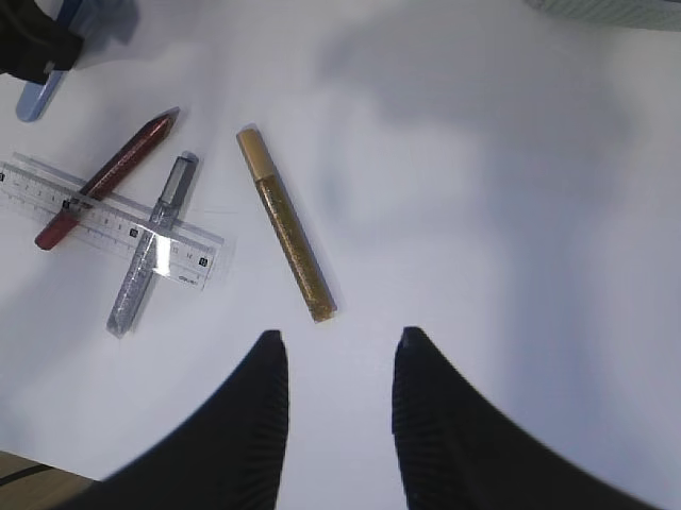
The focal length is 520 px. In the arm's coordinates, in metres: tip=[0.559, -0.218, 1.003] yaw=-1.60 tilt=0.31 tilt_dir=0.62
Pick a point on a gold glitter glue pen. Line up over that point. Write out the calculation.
Gold glitter glue pen: pixel (268, 183)
Spot straight below the gripper: (393, 214)
Gap right in the picture ≈ -0.078 m
Gap up in the picture ≈ 0.020 m
Picture right, in the arm's axes = (cos(yaw), sin(yaw)) = (cos(-1.60), sin(-1.60)) = (-0.029, -1.000)
Picture up, in the arm's axes = (-sin(yaw), cos(yaw)) = (1.000, -0.029)
Move = gap right × picture right + gap up × picture up = -0.078 × (-0.029, -1.000) + 0.020 × (1.000, -0.029) = (0.022, 0.077) m
Goal = tip + move = (0.559, -0.218) + (0.022, 0.077) = (0.581, -0.141) m
Distance to move = √(0.022² + 0.077²) = 0.080 m
Lined up to begin with (within 0.02 m)? 0.080 ≥ 0.02, so no
